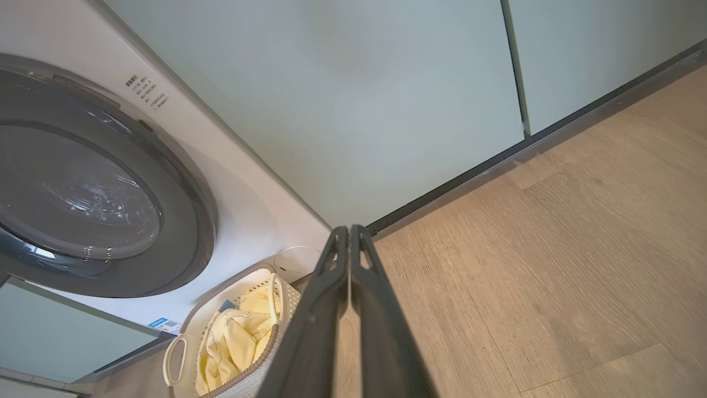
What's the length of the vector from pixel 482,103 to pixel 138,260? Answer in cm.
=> It's about 71.1 cm.
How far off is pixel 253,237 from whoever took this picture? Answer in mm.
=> 560 mm or so.
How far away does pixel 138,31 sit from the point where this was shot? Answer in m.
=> It's about 0.306 m away.
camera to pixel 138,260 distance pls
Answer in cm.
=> 54.1 cm or so.
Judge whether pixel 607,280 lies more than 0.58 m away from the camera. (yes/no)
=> No.
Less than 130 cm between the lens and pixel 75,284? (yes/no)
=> Yes.
